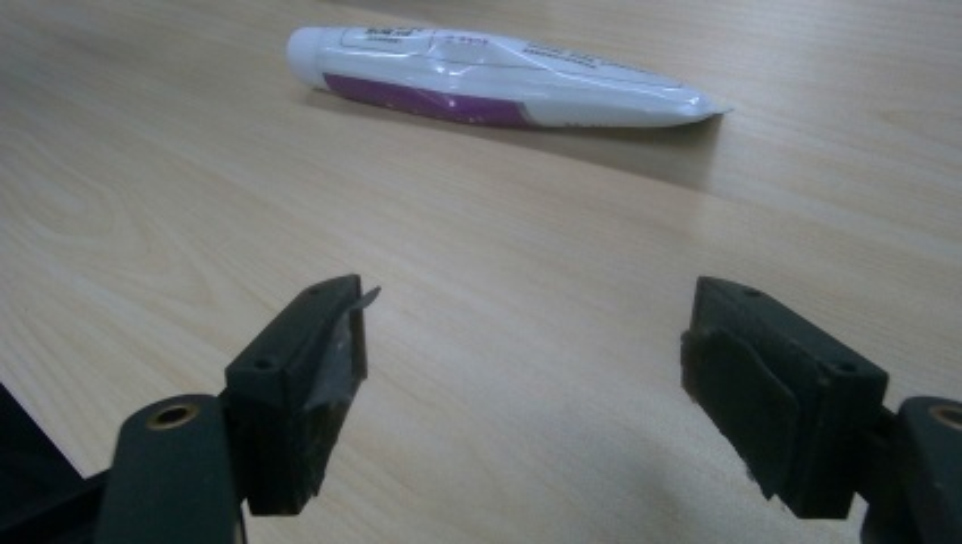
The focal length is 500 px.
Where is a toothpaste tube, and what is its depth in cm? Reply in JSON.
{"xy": [461, 75], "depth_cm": 20.6}
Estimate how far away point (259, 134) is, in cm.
24.0
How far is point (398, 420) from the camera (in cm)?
14.7
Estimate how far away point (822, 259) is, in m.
0.15
